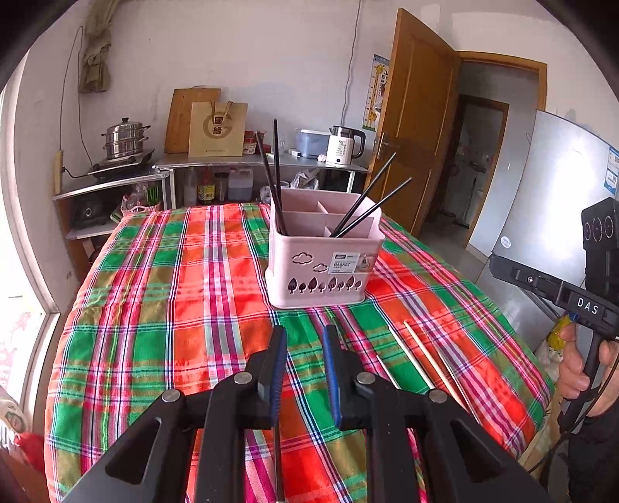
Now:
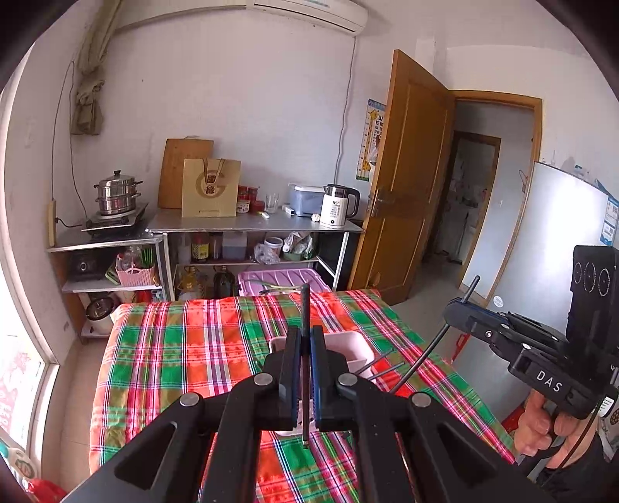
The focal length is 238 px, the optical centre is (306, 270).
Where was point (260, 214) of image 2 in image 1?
[266, 154]
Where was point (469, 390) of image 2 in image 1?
[484, 297]
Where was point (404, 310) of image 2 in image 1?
hidden
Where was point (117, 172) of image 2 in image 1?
[125, 119]
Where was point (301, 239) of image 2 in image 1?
[307, 181]
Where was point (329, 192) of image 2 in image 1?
[335, 133]
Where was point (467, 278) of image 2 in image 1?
[473, 238]
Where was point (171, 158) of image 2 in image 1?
[178, 107]
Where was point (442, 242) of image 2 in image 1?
[449, 204]
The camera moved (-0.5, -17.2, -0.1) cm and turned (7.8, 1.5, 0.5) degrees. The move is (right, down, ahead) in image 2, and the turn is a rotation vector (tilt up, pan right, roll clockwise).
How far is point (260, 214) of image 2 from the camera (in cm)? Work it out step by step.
Match in image 1: (266, 154)
Lens distortion: too large to triangulate
Depth ≈ 139.5 cm
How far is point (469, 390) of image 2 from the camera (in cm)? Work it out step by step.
Match in image 1: (484, 297)
Lens distortion: too large to triangulate
Depth ≈ 41.4 cm
